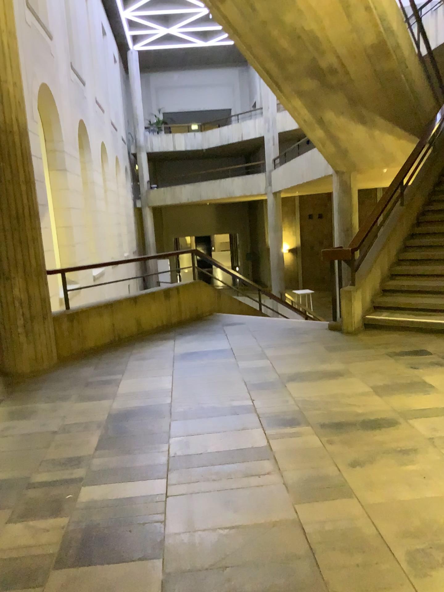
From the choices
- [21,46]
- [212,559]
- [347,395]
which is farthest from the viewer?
[21,46]

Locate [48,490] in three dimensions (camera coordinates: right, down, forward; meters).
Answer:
(-0.90, 1.04, 2.56)

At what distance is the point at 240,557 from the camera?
1.98 m

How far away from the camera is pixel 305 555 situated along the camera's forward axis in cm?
195

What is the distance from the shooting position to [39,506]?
2.42 meters

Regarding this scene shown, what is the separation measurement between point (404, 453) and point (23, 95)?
430 cm

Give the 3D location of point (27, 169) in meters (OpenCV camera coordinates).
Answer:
(-1.77, -1.10, 4.50)

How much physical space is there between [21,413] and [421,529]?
280cm

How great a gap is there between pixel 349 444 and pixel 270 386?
1.07 m

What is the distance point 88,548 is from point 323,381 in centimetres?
228

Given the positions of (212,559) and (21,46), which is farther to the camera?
(21,46)

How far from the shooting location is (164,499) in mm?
2398

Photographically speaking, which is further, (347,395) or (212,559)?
(347,395)

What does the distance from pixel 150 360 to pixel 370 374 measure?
6.64ft

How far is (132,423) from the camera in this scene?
331 cm

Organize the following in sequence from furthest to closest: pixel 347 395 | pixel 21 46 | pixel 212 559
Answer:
pixel 21 46
pixel 347 395
pixel 212 559

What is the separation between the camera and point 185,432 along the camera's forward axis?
10.2 feet

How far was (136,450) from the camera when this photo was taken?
291 centimetres

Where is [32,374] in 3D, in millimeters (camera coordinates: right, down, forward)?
(-1781, 804, 4648)

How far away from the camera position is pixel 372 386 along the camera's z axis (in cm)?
369

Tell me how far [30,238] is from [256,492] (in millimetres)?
3246

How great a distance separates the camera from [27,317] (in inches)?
182
